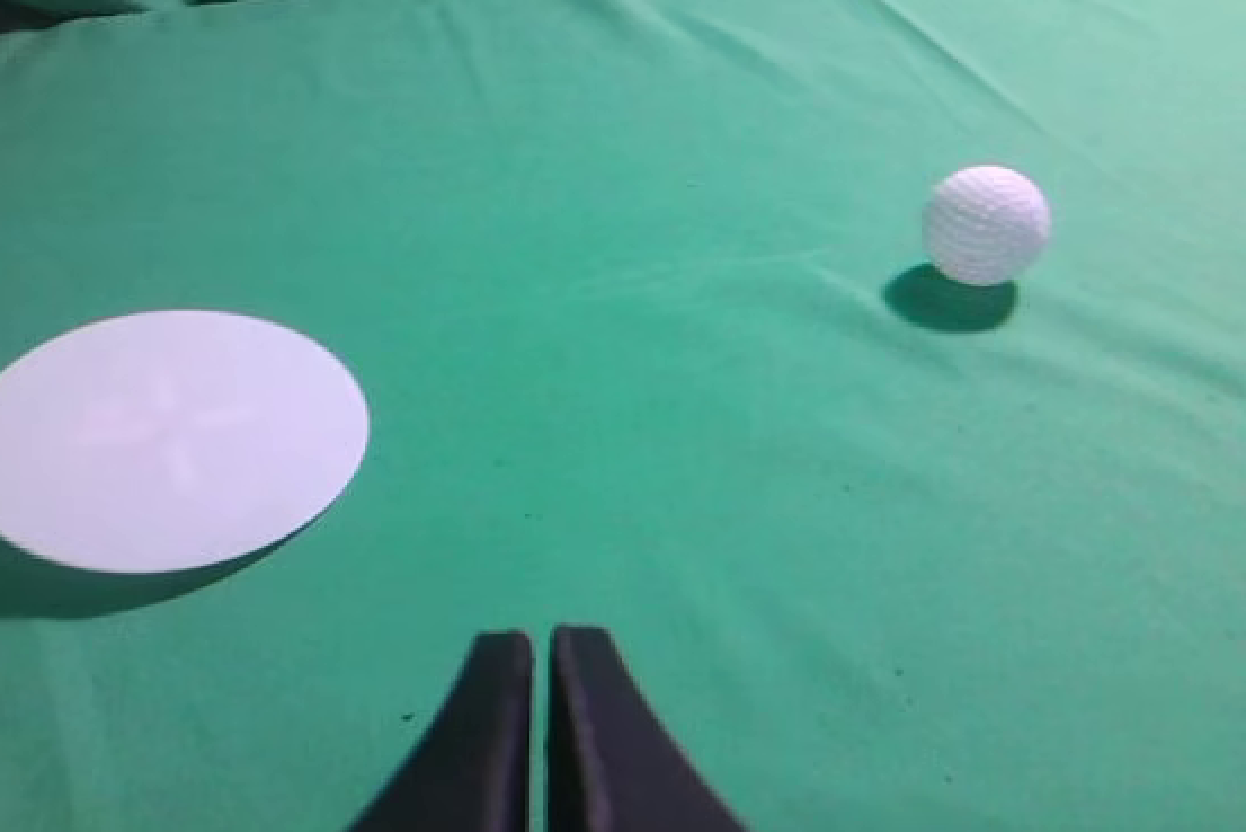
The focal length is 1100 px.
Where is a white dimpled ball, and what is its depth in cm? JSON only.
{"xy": [988, 217], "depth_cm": 35.7}
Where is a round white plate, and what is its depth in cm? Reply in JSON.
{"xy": [172, 438], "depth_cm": 33.9}
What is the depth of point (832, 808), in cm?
24.1
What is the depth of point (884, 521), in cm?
30.5
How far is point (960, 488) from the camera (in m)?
0.313
